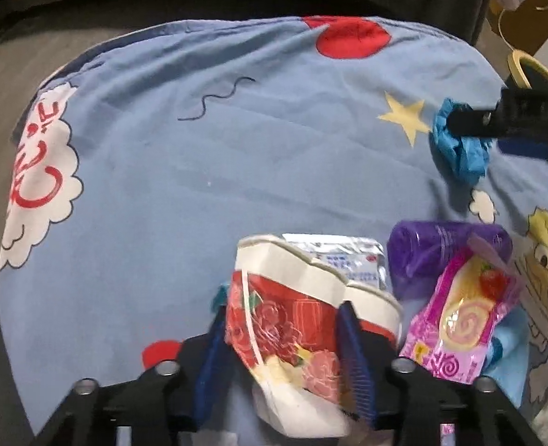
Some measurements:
### Would you say the surface at (199, 126) is behind the surface at (126, 310), depth-wise, from the camera's view?
a) No
b) Yes
b)

### How far into the scene is the surface at (418, 24), counting from the camera?
a) 0.429 meters
b) 0.249 meters
c) 0.739 meters
d) 1.271 meters
b)

### Give me the direct distance from the surface at (274, 6) to the surface at (336, 391).
a) 0.814 meters
b) 1.430 meters
c) 0.464 meters
a)

